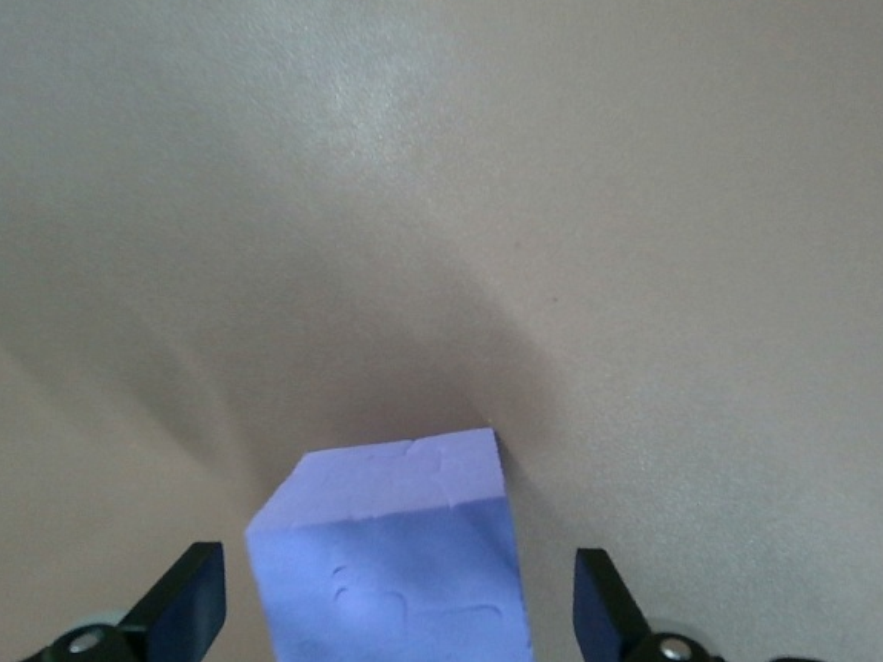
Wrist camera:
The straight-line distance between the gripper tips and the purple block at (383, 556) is 1.7 in.
